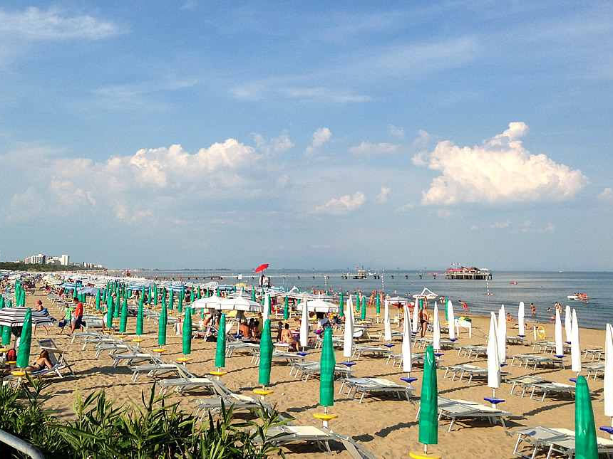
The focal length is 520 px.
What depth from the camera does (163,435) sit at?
290 centimetres

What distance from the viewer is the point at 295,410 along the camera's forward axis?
31.4 feet

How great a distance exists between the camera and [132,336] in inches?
751

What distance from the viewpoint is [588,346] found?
19709 millimetres

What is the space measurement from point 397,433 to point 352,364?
12.7 ft

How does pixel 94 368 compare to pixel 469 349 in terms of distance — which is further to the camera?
pixel 469 349

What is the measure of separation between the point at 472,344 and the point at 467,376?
6701 mm

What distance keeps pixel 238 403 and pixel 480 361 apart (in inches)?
403

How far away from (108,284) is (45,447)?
1492 inches

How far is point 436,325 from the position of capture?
15.6 metres

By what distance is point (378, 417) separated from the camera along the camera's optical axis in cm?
933

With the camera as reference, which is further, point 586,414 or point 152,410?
point 586,414

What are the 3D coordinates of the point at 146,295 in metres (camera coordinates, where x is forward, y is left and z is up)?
(34.91, 10.94, -4.54)

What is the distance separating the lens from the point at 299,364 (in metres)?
12.7

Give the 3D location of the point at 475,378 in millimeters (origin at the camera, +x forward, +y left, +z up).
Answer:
(13637, -4304, -3828)

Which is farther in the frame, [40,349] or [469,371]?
[40,349]

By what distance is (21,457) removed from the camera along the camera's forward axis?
2.74 meters

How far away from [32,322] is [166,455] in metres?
10.7

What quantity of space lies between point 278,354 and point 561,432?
737cm

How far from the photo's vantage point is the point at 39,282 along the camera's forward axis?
72.1 meters

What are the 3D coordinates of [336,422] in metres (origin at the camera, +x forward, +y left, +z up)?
(8.91, -0.50, -3.30)

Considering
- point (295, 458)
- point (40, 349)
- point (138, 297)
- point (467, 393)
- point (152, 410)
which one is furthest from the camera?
point (138, 297)

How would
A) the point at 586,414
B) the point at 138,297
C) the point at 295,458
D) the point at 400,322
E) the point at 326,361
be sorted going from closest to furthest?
the point at 586,414 → the point at 295,458 → the point at 326,361 → the point at 400,322 → the point at 138,297
